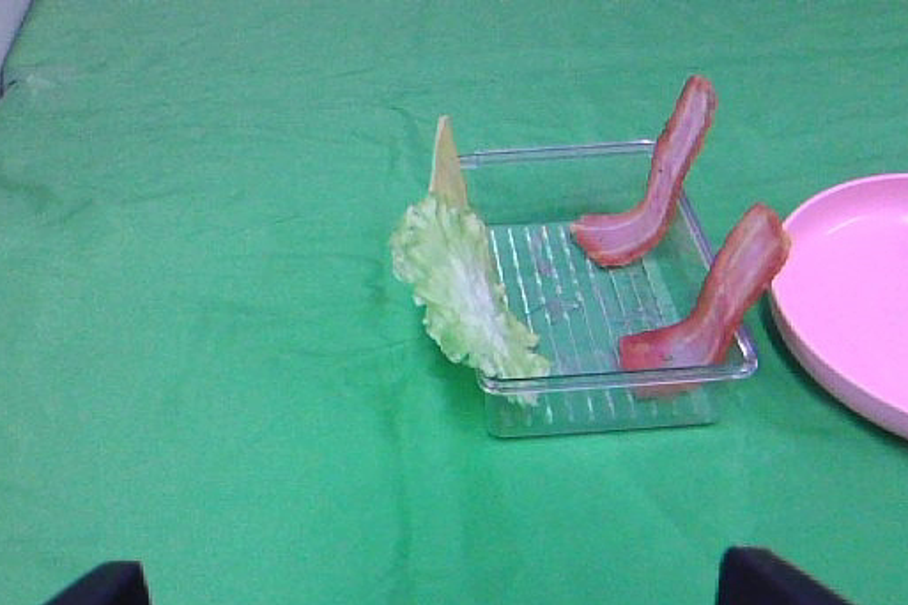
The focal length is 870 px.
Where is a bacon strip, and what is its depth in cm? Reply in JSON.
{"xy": [615, 239], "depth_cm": 53.9}
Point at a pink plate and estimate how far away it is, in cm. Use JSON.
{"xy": [885, 287], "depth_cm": 50.9}
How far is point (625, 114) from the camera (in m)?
0.646
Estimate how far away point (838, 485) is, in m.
0.427
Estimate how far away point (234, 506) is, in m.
0.425
